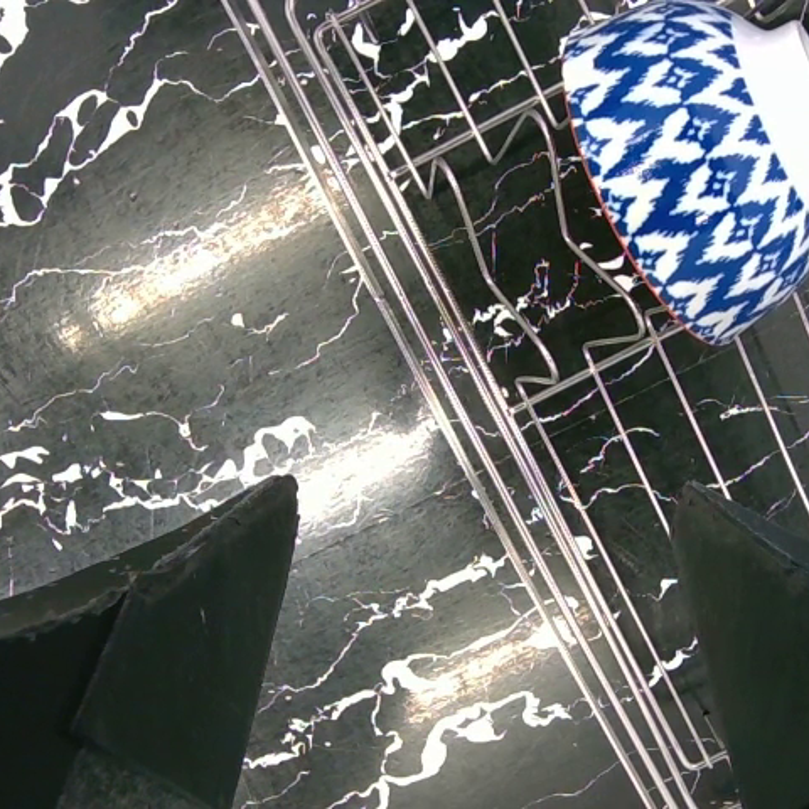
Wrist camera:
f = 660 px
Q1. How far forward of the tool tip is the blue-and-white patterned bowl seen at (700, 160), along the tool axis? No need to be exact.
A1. Estimated 3 inches.

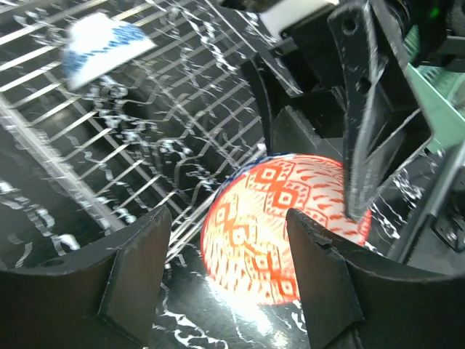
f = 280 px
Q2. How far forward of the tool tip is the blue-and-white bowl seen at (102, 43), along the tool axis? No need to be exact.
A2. Estimated 9 inches.

